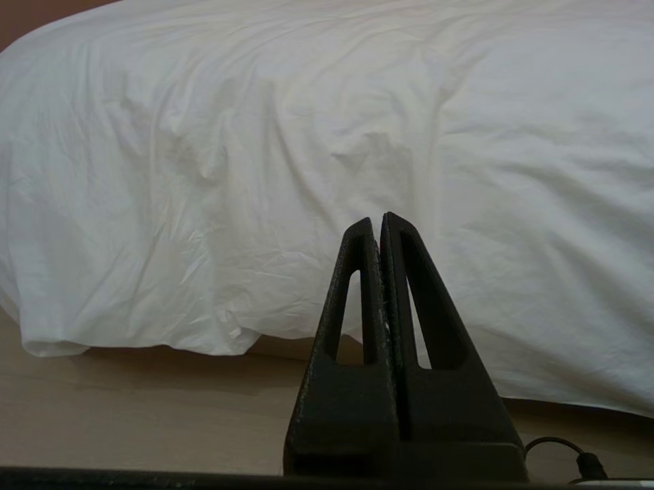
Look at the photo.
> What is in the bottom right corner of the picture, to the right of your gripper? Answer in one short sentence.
It is a thin black cable with a thicker black end.
> how far away is the surface at (607, 83) from the camera in this shot
Roughly is fine.
Approx. 477 millimetres.
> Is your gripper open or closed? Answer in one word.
Closed
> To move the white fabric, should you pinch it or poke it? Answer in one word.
Pinch
